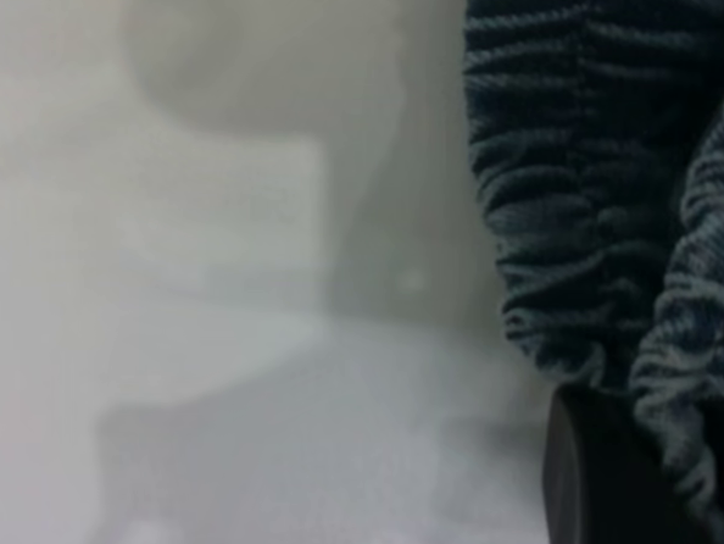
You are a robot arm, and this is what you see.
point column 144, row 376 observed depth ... 0.15 metres
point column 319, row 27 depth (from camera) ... 0.14 metres
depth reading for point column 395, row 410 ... 0.16 metres
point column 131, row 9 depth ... 0.14 metres
